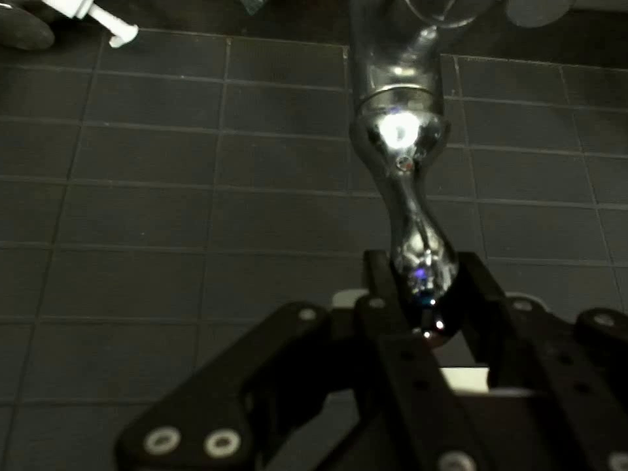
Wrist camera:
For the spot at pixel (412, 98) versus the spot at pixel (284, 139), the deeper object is the spot at pixel (284, 139).
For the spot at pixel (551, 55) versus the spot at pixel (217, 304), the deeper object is the spot at pixel (551, 55).
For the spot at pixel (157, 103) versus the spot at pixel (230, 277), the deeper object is the spot at pixel (157, 103).
